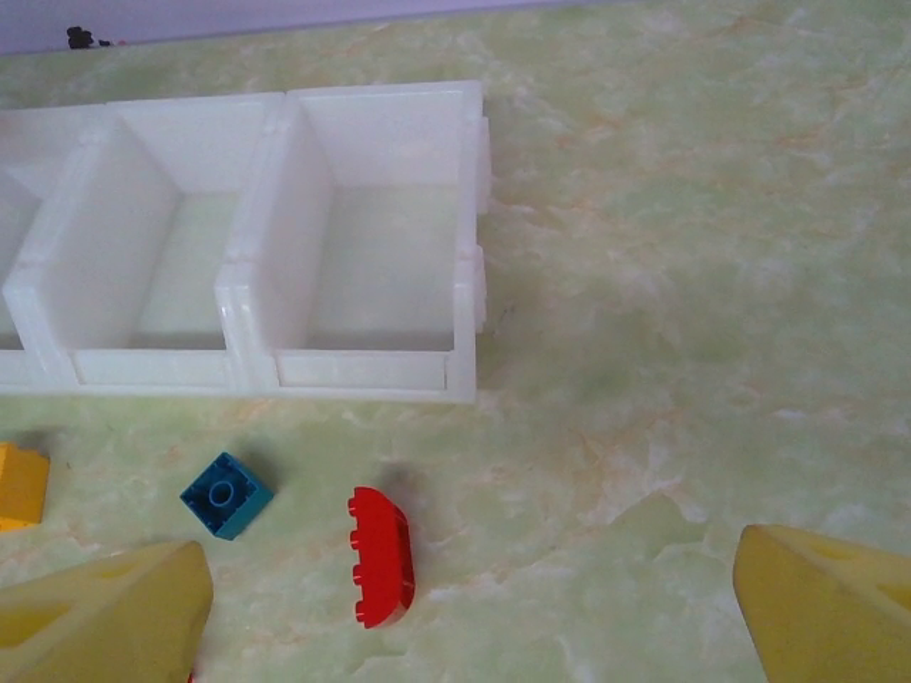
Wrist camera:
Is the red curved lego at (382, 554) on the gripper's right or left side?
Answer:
left
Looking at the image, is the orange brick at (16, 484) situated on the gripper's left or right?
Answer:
left
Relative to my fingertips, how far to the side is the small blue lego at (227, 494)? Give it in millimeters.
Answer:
128 millimeters to the left
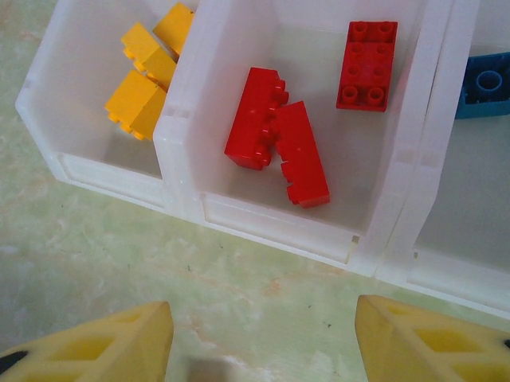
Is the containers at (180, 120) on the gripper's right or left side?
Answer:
left
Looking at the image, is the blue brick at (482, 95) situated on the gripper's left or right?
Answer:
right
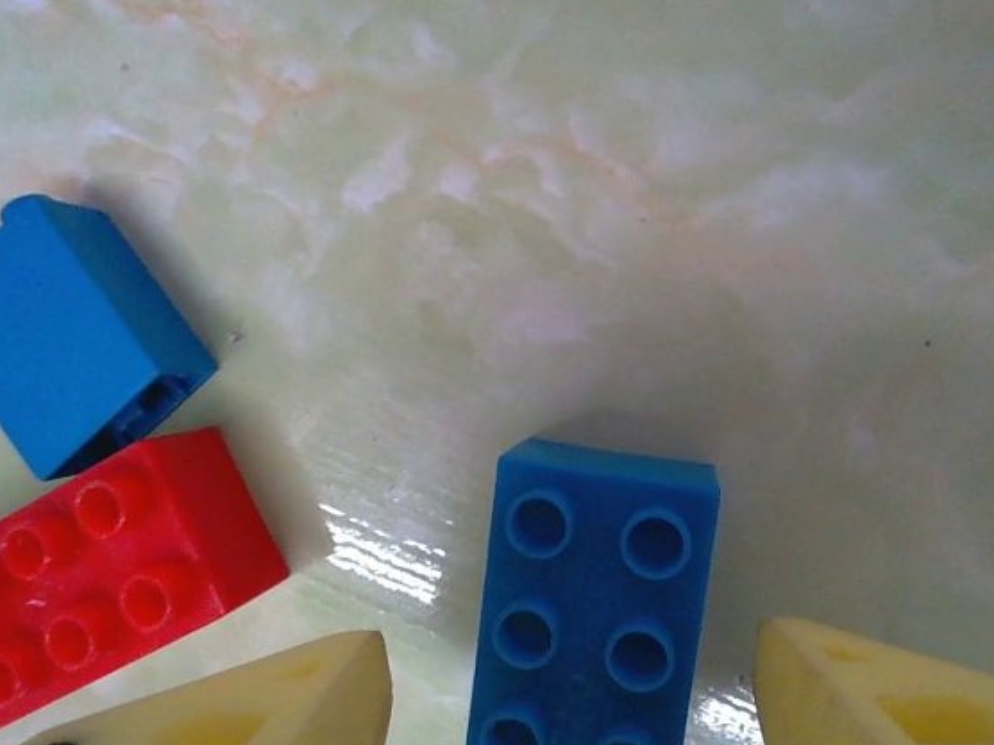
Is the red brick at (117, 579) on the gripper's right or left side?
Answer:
left
